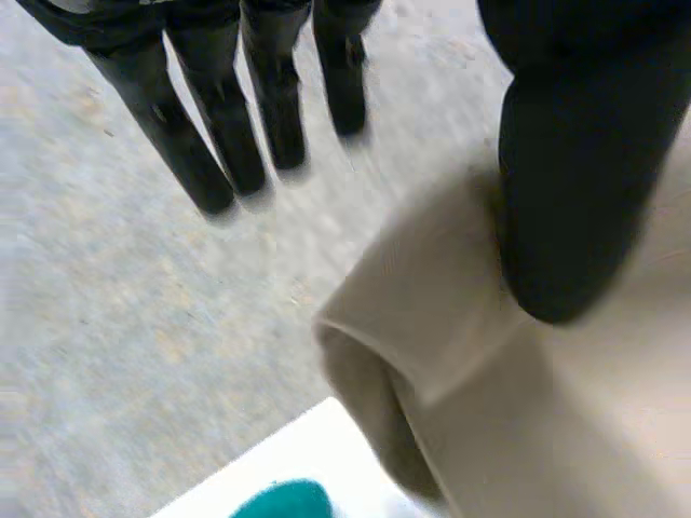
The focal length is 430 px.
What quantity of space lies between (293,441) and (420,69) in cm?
45.0

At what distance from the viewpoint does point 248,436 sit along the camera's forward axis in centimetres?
48.3

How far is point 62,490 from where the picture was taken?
0.442 meters

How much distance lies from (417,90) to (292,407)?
1.326 feet

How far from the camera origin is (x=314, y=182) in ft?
1.589

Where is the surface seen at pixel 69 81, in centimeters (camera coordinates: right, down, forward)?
(-27.8, -18.3, 42.2)

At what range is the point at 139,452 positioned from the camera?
45.7cm

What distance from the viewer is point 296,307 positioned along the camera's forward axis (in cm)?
48.7

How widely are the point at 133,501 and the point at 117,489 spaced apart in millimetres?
22

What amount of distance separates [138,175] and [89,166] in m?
0.048

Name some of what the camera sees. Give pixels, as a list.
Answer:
- shorts (518,410)

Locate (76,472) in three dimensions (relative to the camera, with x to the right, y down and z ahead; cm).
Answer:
(-28.6, 22.2, 44.4)

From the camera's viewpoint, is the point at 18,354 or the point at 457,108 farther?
the point at 457,108

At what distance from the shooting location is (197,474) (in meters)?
0.472

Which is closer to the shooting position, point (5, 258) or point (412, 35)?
point (5, 258)

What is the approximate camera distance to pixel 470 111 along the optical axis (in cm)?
52.4

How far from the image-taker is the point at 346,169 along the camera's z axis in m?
0.492
